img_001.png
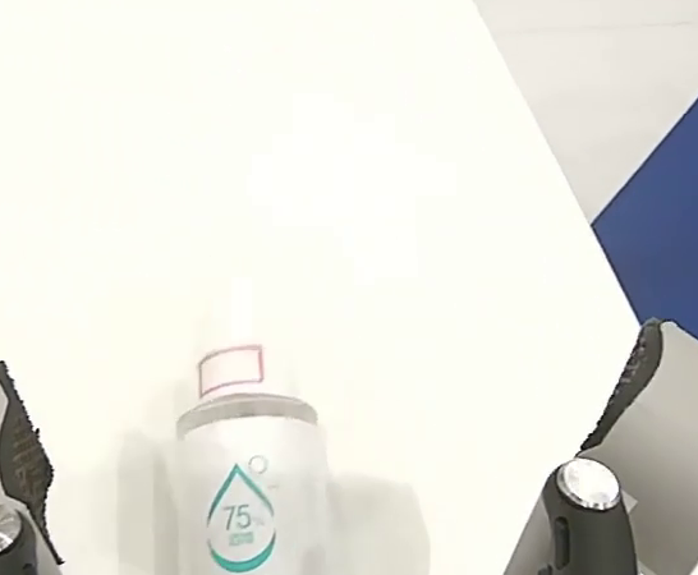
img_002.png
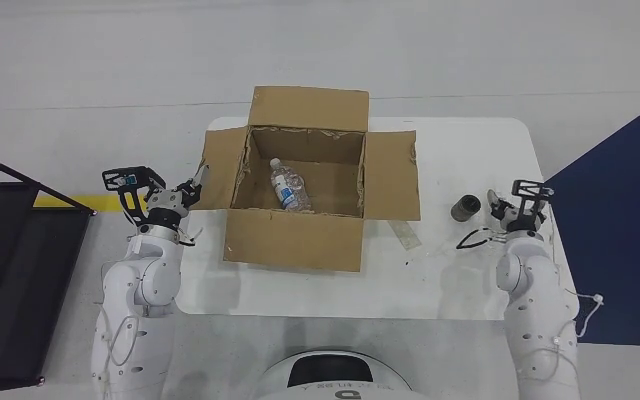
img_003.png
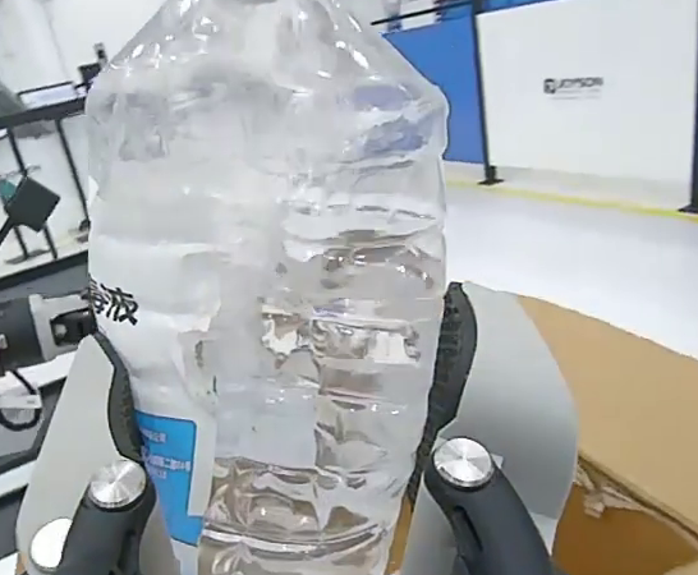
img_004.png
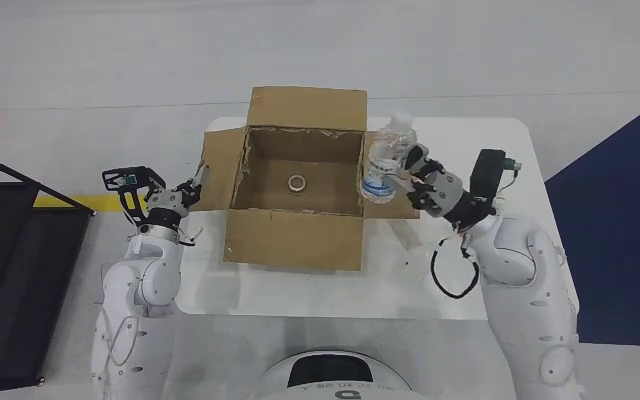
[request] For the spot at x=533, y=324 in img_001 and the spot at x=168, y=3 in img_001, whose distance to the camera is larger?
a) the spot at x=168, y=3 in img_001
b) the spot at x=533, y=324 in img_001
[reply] a
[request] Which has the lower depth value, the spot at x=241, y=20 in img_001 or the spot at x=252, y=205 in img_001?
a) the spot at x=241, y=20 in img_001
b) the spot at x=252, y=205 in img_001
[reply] b
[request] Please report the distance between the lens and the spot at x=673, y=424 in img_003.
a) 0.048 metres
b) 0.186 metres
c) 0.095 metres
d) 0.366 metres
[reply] d
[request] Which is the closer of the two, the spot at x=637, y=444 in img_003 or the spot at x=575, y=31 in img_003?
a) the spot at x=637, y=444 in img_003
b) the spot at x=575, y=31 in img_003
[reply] a
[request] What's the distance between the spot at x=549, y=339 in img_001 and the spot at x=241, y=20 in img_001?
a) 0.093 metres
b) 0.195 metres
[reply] b
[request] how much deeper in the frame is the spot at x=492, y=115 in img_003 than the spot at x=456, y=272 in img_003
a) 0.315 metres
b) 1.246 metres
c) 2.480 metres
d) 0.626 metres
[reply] b
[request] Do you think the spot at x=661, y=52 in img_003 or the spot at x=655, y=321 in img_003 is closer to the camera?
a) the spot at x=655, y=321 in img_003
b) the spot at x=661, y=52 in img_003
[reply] a
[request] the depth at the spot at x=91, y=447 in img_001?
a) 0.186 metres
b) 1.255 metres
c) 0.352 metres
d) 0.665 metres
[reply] a
